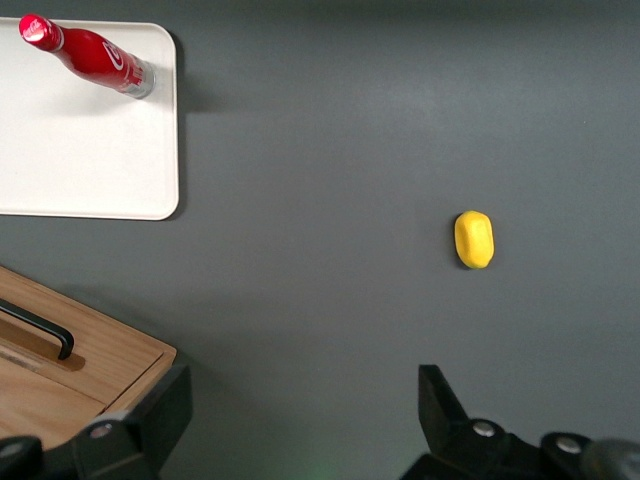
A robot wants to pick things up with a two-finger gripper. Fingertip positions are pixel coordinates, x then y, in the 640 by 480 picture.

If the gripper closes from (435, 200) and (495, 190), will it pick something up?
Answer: No

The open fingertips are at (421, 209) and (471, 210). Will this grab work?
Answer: No

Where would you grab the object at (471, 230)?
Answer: [[446, 239], [495, 237]]

